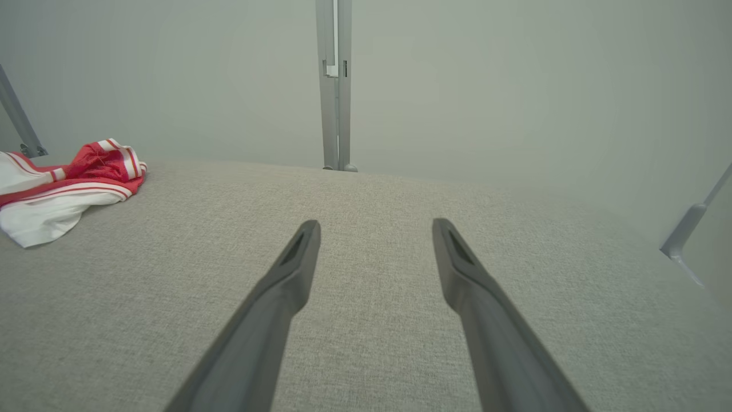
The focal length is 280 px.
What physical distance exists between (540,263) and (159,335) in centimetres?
33.9

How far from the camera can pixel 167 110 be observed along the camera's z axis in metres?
0.72

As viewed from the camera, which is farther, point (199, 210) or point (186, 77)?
point (186, 77)

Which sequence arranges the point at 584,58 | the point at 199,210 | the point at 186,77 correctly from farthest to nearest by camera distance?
1. the point at 186,77
2. the point at 584,58
3. the point at 199,210

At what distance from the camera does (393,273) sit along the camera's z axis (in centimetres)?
25.7

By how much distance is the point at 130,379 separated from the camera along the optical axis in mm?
174

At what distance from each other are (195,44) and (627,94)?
96.8 cm

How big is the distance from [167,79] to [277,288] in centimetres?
83.0

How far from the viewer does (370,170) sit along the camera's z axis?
0.75 m

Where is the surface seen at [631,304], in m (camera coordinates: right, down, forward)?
(0.243, 0.091, 0.248)

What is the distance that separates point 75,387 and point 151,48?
755 mm

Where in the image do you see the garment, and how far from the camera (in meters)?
(63, 182), 0.313 meters

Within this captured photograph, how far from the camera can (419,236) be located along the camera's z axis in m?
0.30

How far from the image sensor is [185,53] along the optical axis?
64.6 centimetres

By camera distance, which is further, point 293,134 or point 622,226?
point 293,134

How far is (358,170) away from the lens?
2.483 ft

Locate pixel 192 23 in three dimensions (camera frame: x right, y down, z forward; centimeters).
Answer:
(-38.5, -40.5, 61.1)

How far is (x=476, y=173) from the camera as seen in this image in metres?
0.72
